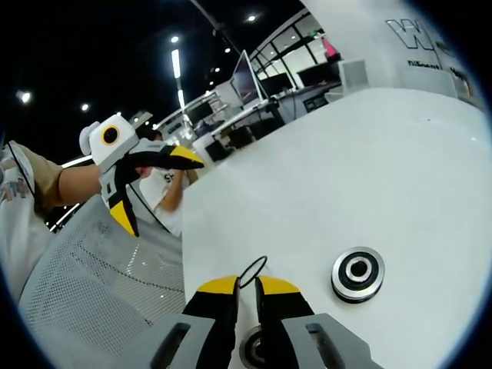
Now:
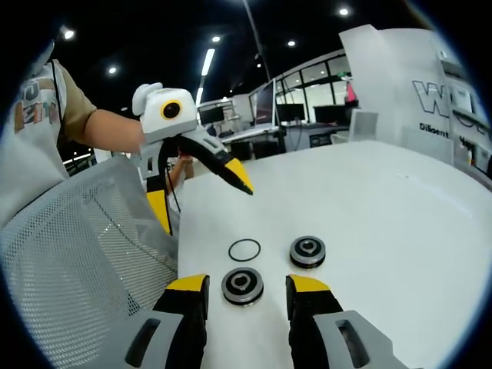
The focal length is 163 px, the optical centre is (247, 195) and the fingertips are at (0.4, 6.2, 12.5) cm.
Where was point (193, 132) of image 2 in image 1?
[137, 145]
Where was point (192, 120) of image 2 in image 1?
[131, 136]
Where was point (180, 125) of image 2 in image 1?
[123, 145]
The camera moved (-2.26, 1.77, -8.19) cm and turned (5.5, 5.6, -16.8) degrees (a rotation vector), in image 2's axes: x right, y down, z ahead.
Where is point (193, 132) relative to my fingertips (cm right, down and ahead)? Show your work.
Same point in image 1: (137, 145)
Lens distortion: too large to triangulate
Depth by eye ≈ 21.3 cm
Right of the camera ≈ -7.9 cm
Down from the camera ≈ -9.1 cm
Offset = (right, down, depth) - fingertips = (-7.9, -9.1, 21.3) - (0.4, 6.2, 12.5) = (-8.3, -15.3, 8.8) cm
Would closing now pinch that exact spot? no
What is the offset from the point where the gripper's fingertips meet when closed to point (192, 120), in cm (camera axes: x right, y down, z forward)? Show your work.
Same point in image 1: (131, 136)
Lens distortion: too large to triangulate
Depth by eye ≈ 19.7 cm
Right of the camera ≈ -7.6 cm
Down from the camera ≈ -10.3 cm
Offset = (right, down, depth) - fingertips = (-7.6, -10.3, 19.7) - (0.4, 6.2, 12.5) = (-8.0, -16.5, 7.2) cm
Would closing now pinch that exact spot? no
